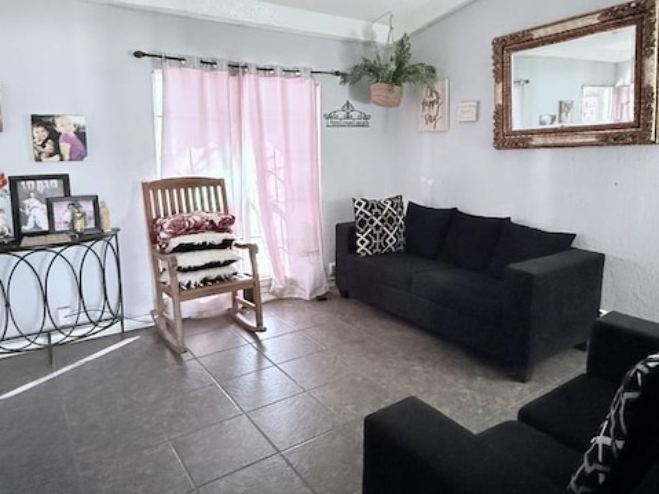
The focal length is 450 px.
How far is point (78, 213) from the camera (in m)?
2.928
